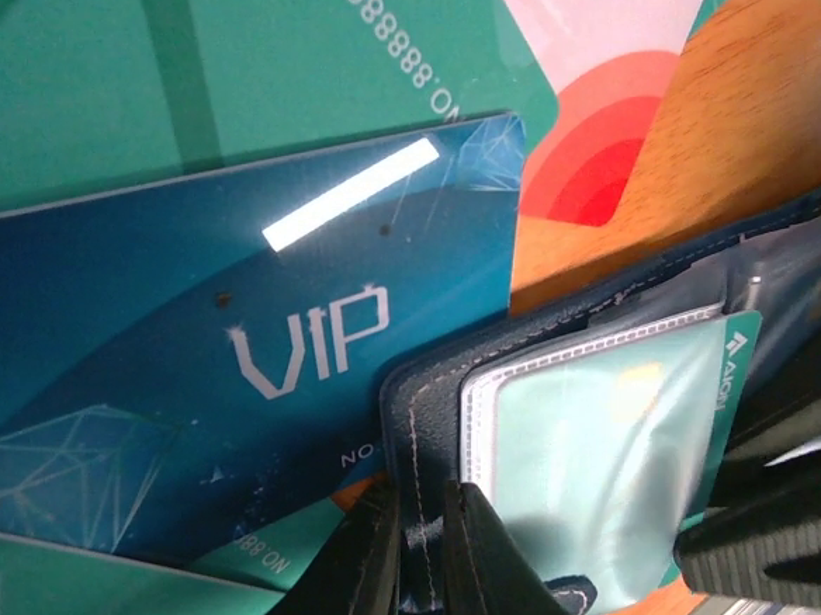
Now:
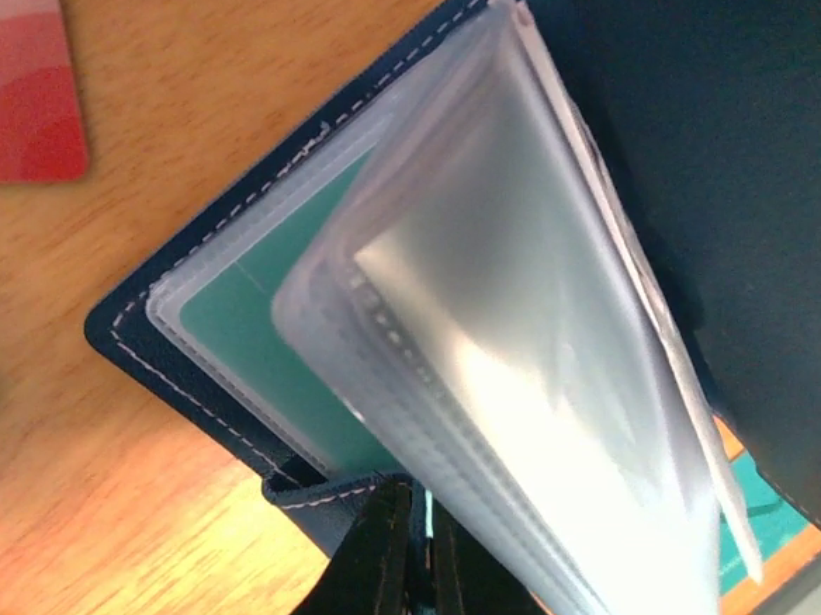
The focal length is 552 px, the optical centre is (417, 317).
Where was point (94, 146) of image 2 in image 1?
[616, 200]
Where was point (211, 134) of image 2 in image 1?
[673, 202]
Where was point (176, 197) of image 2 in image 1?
[633, 247]
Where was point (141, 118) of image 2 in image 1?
[648, 184]
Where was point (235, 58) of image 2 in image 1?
[710, 149]
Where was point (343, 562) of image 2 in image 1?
on the gripper
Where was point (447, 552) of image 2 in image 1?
on the gripper
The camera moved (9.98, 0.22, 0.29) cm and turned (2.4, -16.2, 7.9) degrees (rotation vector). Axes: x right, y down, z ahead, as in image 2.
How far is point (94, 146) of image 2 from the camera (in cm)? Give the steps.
Match in image 1: (616, 200)
Lens distortion: small
Without the rotation = (616, 200) rotated by (-2.4, 16.2, -7.9) degrees = (794, 166)
Parallax in x = 794 - 94 = 700 px
Pixels from centre = 794 - 417 = 377 px
Depth = (focal length × move right - pixels from centre × move ahead) / parallax = (552 × 9.98 - 377 × 0.29) / 700 = (5508.96 - 109.33) / 700 = 5399.63 / 700 = 7.7 cm
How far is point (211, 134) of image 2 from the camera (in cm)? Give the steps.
Match in image 1: (673, 202)
Lens distortion: small
Without the rotation = (673, 202) rotated by (-2.4, 16.2, -7.9) degrees = (871, 154)
Parallax in x = 871 - 211 = 660 px
Pixels from centre = 871 - 417 = 454 px
Depth = (focal length × move right - pixels from centre × move ahead) / parallax = (552 × 9.98 - 454 × 0.29) / 660 = (5508.96 - 131.66) / 660 = 5377.3 / 660 = 8.1 cm
